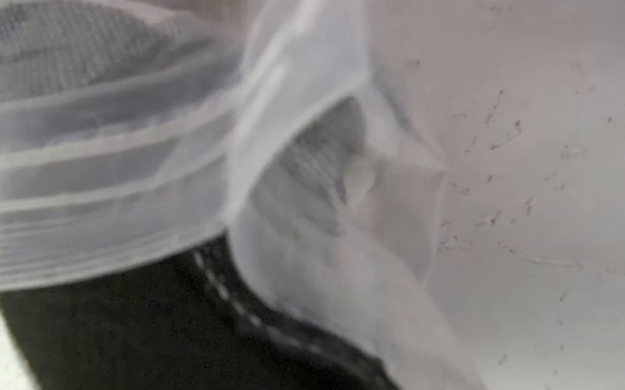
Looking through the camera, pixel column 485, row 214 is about twenty-one centimetres away.
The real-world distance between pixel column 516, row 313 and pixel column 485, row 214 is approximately three centimetres.
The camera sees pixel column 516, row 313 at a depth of twenty-one centimetres.
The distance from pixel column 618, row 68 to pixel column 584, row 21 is two centimetres.
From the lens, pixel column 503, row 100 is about twenty-one centimetres away.
